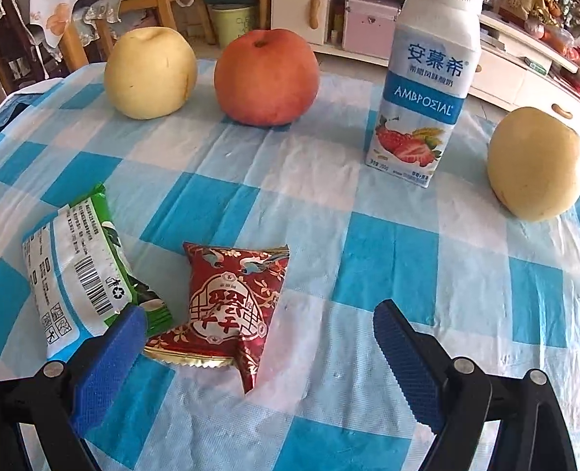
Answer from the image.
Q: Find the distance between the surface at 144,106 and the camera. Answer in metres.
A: 0.196
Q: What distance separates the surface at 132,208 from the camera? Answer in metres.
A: 0.168
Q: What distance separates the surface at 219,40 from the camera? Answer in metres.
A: 1.259
